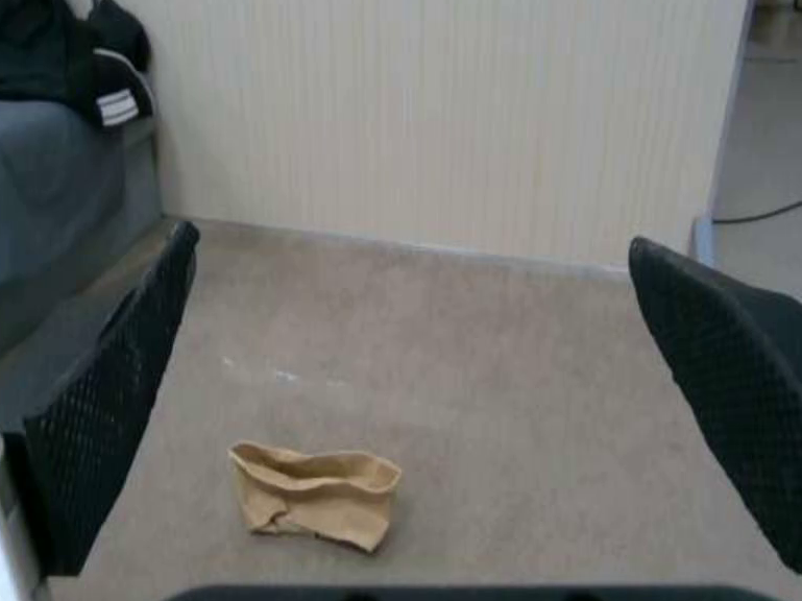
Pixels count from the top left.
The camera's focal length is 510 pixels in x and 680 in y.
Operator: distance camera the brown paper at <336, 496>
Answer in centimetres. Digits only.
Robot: 59.3
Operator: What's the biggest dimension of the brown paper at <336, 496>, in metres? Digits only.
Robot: 0.185
